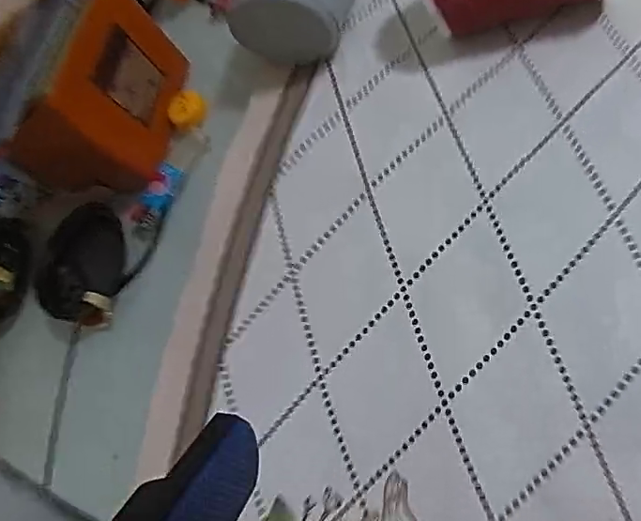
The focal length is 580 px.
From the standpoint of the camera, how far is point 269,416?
0.308 meters

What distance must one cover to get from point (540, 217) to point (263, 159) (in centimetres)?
18.3

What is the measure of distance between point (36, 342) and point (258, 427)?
9.15 inches

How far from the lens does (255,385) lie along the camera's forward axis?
1.046 ft

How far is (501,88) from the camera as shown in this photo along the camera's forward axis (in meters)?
0.318

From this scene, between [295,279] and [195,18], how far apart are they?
0.961 ft

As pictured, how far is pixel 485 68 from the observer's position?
0.328 meters

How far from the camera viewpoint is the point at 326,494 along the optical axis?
279 mm

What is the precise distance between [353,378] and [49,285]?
258 mm

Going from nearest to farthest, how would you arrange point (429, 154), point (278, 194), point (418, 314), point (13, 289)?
point (418, 314) → point (429, 154) → point (278, 194) → point (13, 289)

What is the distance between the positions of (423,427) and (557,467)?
0.221 ft

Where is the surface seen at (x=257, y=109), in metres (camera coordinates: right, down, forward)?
(-0.047, -0.104, 0.395)

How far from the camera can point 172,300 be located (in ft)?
1.222

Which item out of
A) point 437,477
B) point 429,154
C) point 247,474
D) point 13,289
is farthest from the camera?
point 13,289

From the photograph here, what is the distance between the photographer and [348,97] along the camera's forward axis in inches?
14.32

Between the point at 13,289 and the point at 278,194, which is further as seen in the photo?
the point at 13,289

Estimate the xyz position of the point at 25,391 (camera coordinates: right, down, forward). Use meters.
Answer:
(-0.246, 0.102, 0.415)

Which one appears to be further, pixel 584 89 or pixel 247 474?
pixel 584 89

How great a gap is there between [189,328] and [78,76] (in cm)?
17.5

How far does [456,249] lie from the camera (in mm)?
294

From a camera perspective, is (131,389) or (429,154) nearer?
(429,154)

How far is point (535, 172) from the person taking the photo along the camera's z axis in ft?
0.951

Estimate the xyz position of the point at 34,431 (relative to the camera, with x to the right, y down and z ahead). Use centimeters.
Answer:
(-23.3, 12.8, 39.9)
